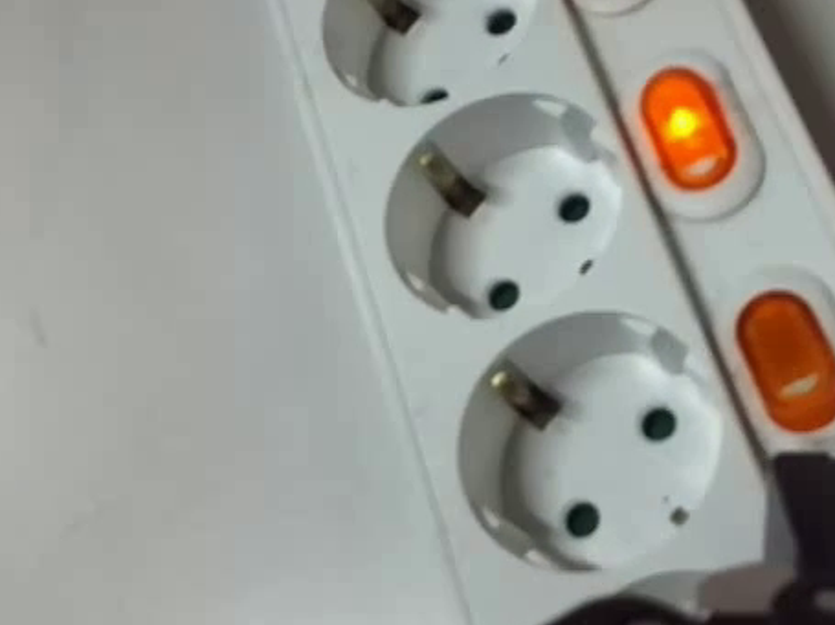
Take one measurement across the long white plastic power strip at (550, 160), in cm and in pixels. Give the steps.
Physical span ≈ 6.9 cm
Edges: (336, 225), (785, 89)
Span in pixels = √((785 − 336)² + (225 − 89)²) = 469 px
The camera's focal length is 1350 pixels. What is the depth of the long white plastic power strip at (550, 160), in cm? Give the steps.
Distance from the camera = focal length × physical span / span in pixels = 1350 × 6.9 / 469 = 19.9 cm
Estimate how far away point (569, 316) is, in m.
0.19
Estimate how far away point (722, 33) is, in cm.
19.9
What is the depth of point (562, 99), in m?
0.20
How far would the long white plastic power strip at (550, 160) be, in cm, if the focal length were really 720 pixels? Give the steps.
Distance from the camera = focal length × physical span / span in pixels = 720 × 6.9 / 469 = 10.6 cm
